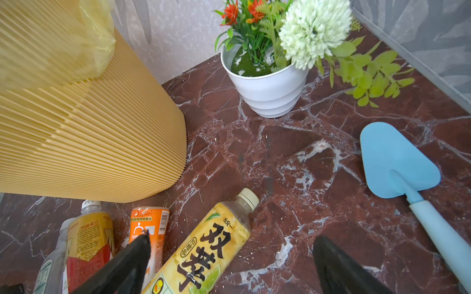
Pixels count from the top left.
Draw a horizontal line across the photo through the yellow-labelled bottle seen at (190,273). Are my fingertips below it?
no
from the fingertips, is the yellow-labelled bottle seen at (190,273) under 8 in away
yes
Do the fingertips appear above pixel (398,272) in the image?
yes
